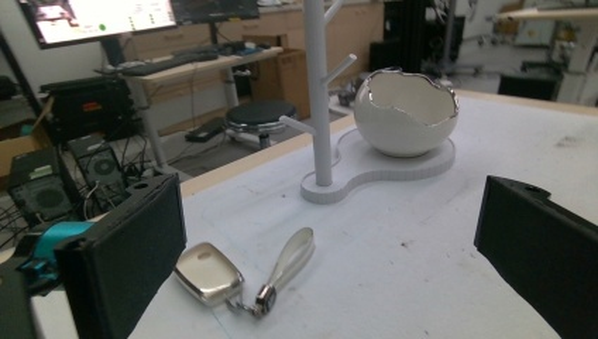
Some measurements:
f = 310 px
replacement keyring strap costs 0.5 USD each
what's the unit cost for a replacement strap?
0.5 USD
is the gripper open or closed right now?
wide open
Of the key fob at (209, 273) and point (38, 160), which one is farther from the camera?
Point (38, 160).
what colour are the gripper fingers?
black
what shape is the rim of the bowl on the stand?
It's jagged and wavy, like a cracked eggshell.
